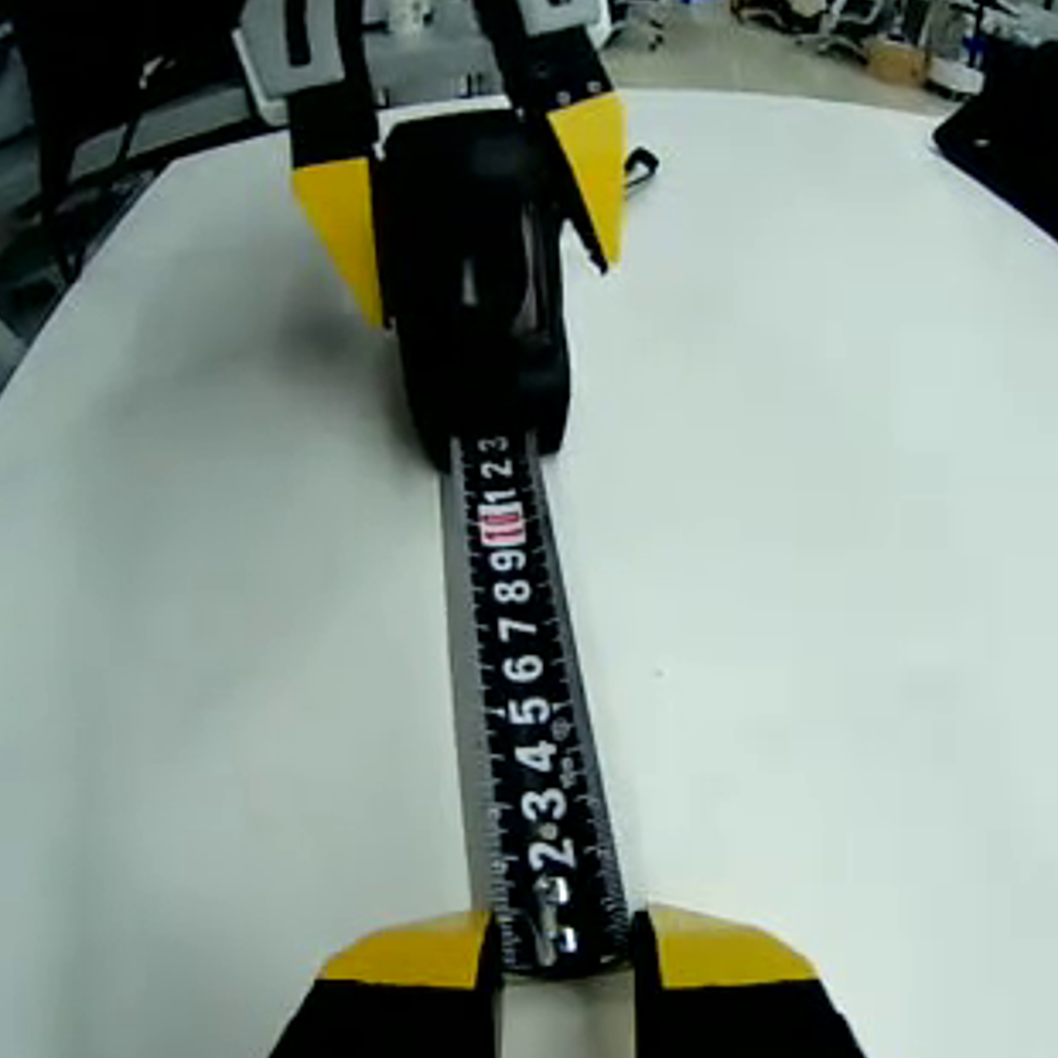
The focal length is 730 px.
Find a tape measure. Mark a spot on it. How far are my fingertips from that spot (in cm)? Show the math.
Where the fingertips would meet: pixel (570, 908), depth: about 12.5 cm
Tape measure: pixel (537, 803), depth: about 13.1 cm
Forward = object depth - fingertip depth = 13.1 - 12.5 = 0.6 cm
Right of the fingertips: about -0.6 cm
Down from the fingertips: about -2.0 cm
Distance = sqrt(forward^2 + right^2 + down^2) = sqrt(0.6^2 + (-0.6)^2 + (-2.0)^2) = 2.2 cm
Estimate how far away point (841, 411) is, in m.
0.213
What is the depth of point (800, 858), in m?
0.131
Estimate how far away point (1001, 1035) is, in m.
0.103
